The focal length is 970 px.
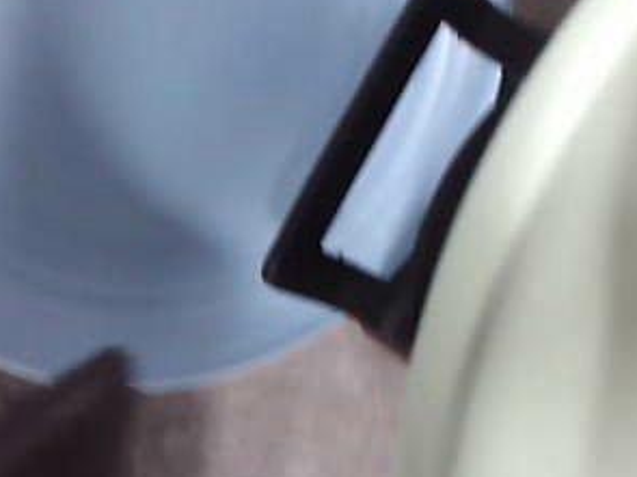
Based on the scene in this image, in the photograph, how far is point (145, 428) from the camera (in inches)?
15.02

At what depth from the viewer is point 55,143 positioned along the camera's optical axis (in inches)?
10.71

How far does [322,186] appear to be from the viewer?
27.6cm

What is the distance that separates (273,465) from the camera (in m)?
0.351

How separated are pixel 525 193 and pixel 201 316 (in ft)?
0.656

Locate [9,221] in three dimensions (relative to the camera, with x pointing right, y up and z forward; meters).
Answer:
(-0.080, 0.005, 0.268)

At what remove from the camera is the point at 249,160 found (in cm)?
30.4

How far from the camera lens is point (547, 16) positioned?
329 millimetres

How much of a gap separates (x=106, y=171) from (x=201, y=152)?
0.094ft

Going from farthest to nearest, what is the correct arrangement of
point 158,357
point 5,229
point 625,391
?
point 158,357 > point 5,229 > point 625,391

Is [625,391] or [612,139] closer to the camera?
[612,139]

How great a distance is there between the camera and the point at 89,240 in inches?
11.18

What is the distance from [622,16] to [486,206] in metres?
0.029

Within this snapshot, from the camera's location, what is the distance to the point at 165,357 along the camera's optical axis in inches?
11.73

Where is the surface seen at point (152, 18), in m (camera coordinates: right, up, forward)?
(-0.046, 0.062, 0.275)

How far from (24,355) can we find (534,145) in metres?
0.191

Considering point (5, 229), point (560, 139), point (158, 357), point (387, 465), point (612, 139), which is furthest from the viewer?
point (387, 465)

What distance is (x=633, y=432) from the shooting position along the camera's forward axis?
0.178m

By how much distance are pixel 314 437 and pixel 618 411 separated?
0.607 feet

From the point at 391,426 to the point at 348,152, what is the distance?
0.104 meters

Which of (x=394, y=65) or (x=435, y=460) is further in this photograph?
(x=394, y=65)

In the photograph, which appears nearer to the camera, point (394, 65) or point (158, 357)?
point (394, 65)

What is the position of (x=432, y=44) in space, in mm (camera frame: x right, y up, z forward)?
(35, 61, 300)
